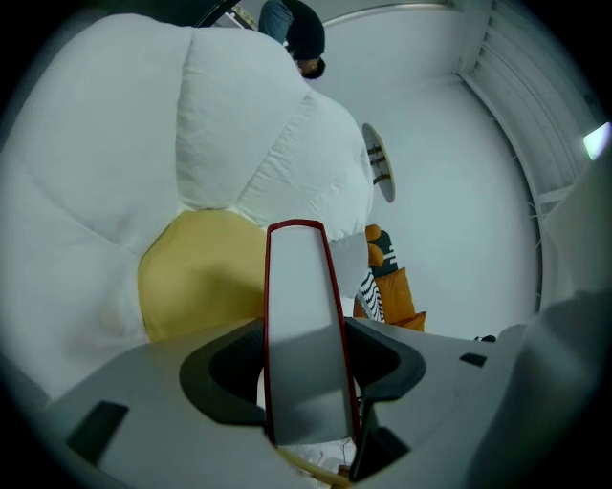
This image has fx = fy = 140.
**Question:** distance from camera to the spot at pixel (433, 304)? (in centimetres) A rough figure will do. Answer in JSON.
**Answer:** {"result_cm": 122}

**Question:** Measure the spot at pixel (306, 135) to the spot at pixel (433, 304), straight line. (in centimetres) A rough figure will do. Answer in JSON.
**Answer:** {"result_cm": 191}

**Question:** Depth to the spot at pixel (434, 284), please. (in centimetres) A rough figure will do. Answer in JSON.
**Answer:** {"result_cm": 122}

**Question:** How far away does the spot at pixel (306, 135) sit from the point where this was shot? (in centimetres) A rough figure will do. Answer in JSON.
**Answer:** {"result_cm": 26}

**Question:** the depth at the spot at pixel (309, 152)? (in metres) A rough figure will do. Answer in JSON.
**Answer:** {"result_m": 0.29}

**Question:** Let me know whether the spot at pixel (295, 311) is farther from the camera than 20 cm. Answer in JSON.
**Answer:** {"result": false}

